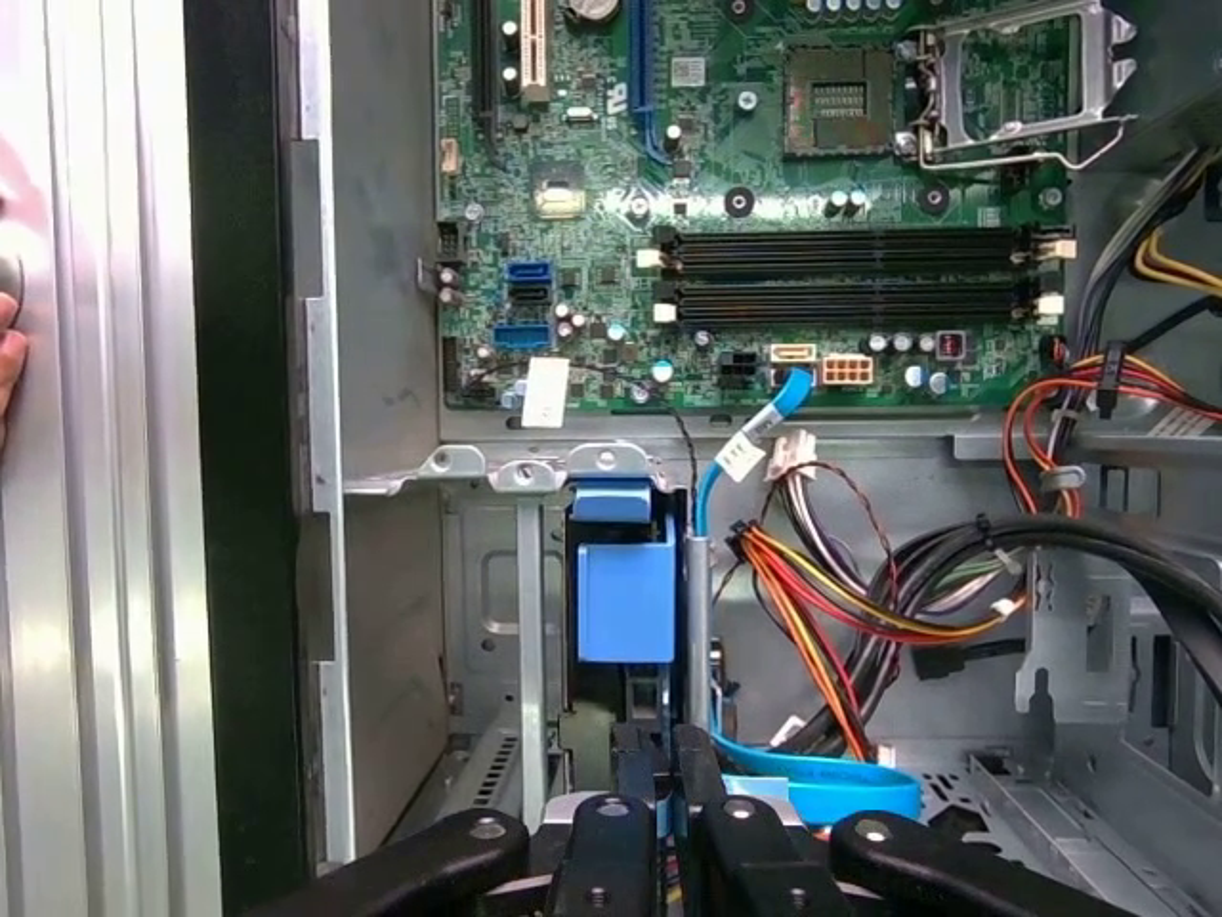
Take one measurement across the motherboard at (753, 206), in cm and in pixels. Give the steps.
Real size ≈ 24.7 cm
Edges: (440, 206), (1064, 206)
Size in pixels = 1064 - 440 = 624 px
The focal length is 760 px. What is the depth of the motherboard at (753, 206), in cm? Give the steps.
Distance from the camera = focal length × real size / size in pixels = 760 × 24.7 / 624 = 30.1 cm
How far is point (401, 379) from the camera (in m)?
0.273
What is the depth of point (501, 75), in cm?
30.1
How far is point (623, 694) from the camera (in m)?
0.174
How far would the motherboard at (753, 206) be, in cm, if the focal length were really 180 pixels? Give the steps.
Distance from the camera = focal length × real size / size in pixels = 180 × 24.7 / 624 = 7.1 cm
